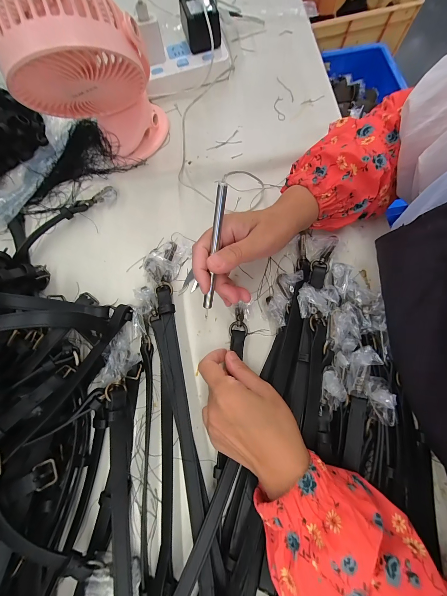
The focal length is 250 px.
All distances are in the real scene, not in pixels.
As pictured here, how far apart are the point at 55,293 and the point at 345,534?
387 mm

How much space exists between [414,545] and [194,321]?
11.11 inches

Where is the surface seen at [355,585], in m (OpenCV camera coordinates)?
(0.089, 0.194, 0.167)

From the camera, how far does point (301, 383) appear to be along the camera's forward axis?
27.7 cm

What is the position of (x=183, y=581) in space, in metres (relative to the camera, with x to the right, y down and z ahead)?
(-0.037, 0.260, 0.227)

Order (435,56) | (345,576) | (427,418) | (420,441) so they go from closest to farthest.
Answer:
1. (345,576)
2. (427,418)
3. (420,441)
4. (435,56)

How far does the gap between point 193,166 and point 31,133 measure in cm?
24.8

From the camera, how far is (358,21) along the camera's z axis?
0.839 metres

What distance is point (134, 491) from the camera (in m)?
0.275

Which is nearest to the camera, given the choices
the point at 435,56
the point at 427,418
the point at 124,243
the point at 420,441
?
the point at 427,418

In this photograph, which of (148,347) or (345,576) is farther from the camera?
(148,347)

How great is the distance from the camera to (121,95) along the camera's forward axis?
298 mm

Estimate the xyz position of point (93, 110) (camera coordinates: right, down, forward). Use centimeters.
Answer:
(-16.6, -23.9, 31.5)

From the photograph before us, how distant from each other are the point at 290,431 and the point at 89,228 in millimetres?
354

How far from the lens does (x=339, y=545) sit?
0.175 meters

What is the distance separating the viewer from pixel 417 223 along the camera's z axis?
0.733 feet

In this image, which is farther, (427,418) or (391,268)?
(391,268)

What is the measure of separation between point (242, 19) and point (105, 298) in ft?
1.682

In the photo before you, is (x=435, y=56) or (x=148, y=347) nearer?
(x=148, y=347)

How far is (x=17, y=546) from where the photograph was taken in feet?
0.698

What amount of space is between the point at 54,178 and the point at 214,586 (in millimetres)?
516

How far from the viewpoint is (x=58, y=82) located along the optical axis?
25.0cm

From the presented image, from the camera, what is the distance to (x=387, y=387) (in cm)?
25.0
